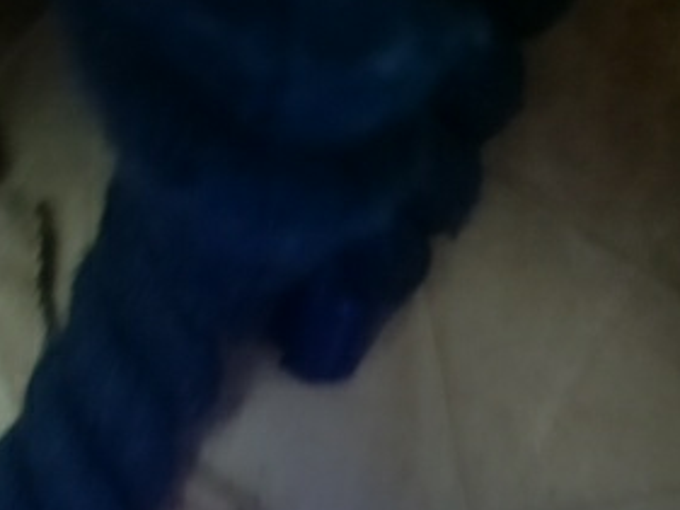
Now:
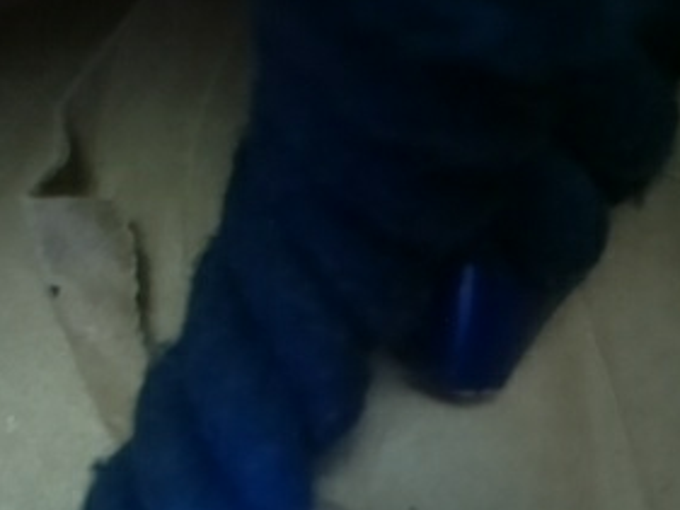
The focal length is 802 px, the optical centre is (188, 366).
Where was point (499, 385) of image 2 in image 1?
[349, 371]
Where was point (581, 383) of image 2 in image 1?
[415, 368]
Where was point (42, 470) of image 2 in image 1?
out of view
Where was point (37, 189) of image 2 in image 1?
out of view
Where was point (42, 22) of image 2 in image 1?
out of view
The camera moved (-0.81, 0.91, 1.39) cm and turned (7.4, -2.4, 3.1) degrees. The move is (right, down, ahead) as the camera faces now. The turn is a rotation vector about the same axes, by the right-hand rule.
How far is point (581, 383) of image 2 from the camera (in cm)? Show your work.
Match in image 1: (415, 368)
Lens distortion: too large to triangulate
Estimated depth ≈ 7.8 cm
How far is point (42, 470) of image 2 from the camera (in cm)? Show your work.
Match in image 1: out of view, so can't triangulate
Estimated depth ≈ 7.5 cm
